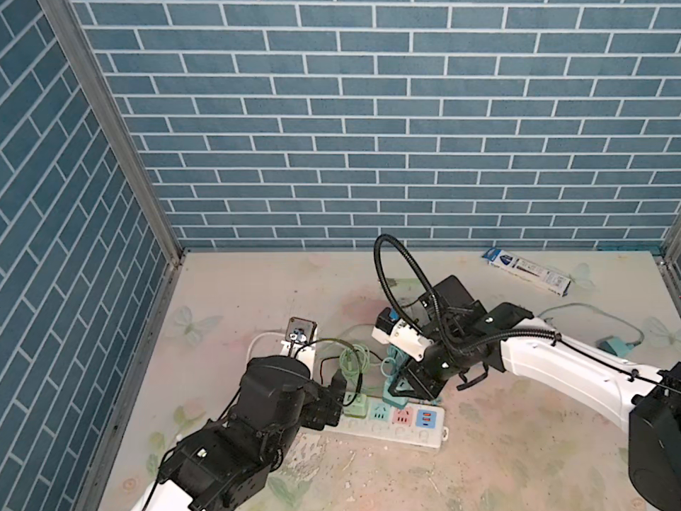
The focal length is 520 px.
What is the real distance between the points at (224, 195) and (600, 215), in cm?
85.8
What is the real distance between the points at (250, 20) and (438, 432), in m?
0.77
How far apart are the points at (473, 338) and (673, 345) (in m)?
0.63
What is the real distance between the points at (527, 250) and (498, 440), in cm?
52.0
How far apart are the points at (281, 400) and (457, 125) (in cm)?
69.8
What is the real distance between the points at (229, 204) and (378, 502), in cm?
72.6
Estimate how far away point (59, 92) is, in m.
0.88
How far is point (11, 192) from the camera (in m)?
0.75
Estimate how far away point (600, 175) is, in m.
1.12
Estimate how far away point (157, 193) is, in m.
1.14
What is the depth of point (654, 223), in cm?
122.7
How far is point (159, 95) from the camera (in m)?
0.98
